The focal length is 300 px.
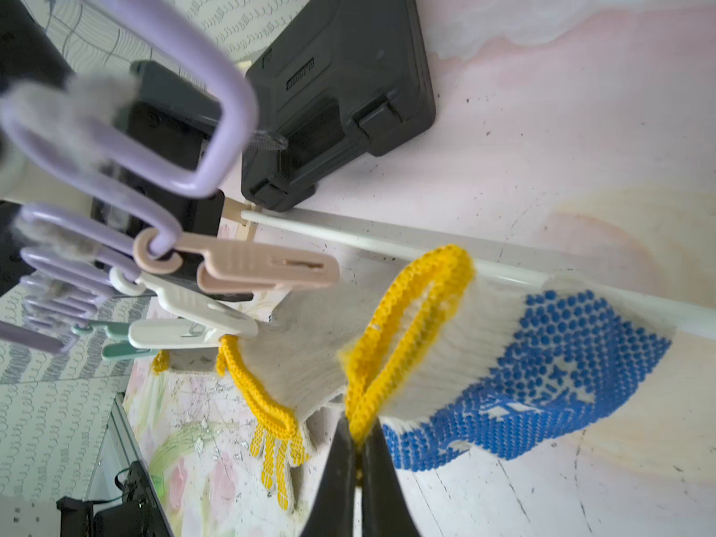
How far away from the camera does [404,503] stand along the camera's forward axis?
0.06 meters

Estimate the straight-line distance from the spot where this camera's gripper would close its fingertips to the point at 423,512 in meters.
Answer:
0.18

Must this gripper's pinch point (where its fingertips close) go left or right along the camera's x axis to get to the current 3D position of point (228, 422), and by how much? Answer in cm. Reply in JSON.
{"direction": "left", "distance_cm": 17.1}

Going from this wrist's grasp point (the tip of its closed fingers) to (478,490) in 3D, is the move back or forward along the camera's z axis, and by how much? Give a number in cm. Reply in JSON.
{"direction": "forward", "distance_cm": 11.1}

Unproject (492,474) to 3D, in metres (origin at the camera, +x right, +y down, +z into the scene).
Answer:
(0.089, 0.128, 0.204)

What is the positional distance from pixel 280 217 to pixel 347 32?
213 mm

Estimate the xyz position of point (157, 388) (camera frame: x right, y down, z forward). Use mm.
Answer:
(-374, 208, 558)

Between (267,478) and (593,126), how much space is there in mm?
413

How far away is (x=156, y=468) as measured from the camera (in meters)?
0.51

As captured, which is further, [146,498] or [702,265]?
[146,498]

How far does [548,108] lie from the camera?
217 millimetres

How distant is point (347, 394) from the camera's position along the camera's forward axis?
0.294 feet

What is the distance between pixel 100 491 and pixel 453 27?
974 millimetres

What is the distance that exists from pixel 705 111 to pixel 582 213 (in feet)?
0.24

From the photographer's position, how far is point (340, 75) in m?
0.27

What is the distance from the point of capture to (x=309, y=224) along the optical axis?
36.0cm

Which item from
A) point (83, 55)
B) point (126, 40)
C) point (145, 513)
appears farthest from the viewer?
point (126, 40)

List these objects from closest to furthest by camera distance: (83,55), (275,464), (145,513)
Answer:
(275,464) → (145,513) → (83,55)

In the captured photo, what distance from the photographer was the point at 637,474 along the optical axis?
0.536 ft

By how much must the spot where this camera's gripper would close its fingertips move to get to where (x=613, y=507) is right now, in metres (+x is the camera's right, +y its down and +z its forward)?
(0.139, 0.071, 0.071)

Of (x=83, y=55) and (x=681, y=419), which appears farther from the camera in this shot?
(x=83, y=55)

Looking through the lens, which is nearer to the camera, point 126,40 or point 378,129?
point 378,129

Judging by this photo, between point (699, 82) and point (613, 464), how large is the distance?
0.21m

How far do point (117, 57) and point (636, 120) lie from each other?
806mm

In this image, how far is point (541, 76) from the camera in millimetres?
224

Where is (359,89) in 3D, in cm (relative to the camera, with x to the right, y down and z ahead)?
(0.1, -14.1, 25.1)

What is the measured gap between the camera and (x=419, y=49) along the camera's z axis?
0.863 ft
